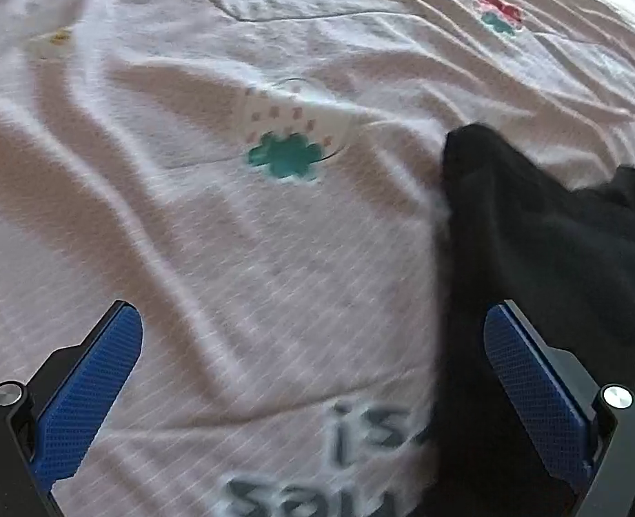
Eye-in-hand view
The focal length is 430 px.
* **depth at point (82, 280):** 150mm
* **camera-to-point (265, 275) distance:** 171mm
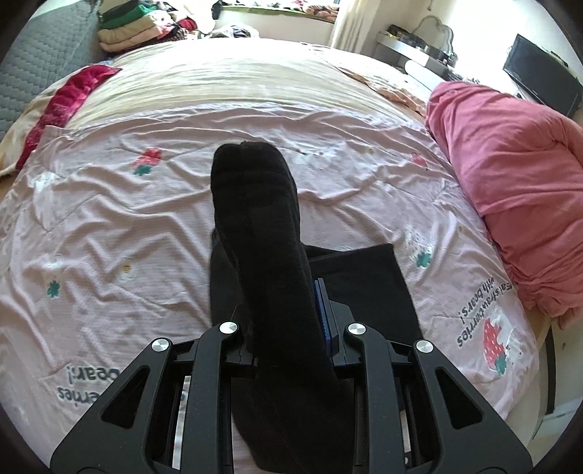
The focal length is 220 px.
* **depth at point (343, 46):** 1865mm
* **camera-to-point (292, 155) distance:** 386mm
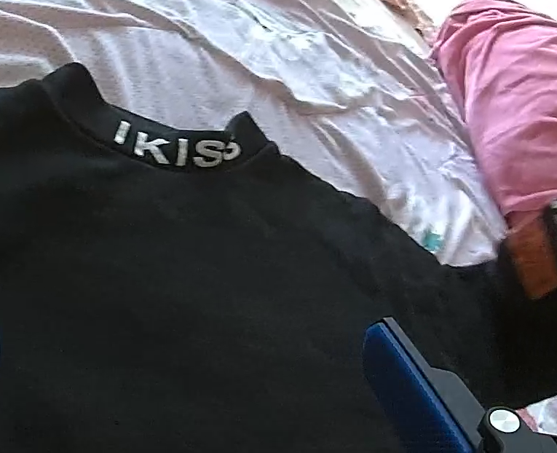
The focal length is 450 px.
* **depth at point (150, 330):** 200mm
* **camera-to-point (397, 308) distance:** 333mm
